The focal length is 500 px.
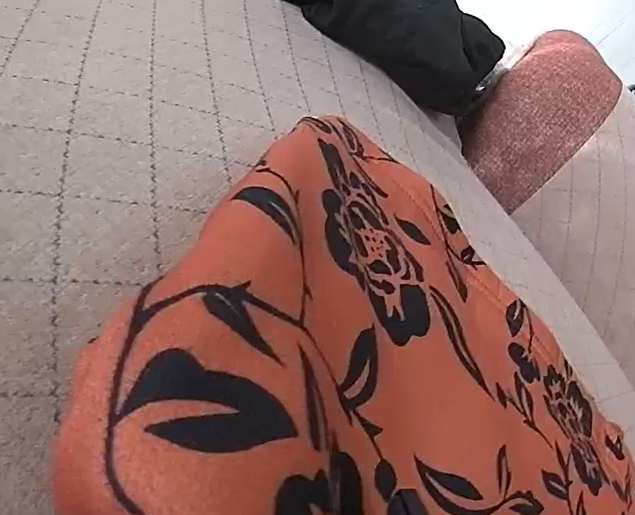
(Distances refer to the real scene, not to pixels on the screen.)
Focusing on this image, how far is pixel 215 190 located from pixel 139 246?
0.051 m

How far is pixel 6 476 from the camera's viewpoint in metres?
0.090

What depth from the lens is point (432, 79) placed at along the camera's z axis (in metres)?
0.421

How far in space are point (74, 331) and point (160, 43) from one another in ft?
0.640

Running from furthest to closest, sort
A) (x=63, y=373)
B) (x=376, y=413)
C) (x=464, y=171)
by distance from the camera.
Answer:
(x=464, y=171) → (x=376, y=413) → (x=63, y=373)

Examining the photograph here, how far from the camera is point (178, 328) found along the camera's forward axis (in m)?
0.083

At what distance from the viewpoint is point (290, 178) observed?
6.08 inches

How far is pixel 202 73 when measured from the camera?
25.9 cm

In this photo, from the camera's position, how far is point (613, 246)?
49.4 cm

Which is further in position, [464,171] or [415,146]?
[464,171]

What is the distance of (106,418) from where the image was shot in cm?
6.9

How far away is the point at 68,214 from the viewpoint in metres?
0.150

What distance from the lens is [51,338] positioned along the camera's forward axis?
4.73 inches

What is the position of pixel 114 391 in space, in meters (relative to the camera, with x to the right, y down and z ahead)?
(-0.032, 0.020, 0.073)

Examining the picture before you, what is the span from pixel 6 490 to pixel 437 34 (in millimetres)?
450

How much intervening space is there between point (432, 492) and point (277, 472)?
0.303 ft

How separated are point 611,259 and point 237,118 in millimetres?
449

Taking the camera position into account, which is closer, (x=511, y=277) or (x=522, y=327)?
(x=522, y=327)

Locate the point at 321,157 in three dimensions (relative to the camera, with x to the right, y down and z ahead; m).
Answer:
(0.002, -0.036, 0.180)

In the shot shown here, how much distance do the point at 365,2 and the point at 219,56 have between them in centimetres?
16.7

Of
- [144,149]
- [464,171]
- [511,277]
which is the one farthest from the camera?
[464,171]

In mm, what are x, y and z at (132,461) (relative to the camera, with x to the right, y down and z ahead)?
(-27, 29, 64)

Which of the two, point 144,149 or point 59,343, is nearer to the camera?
point 59,343
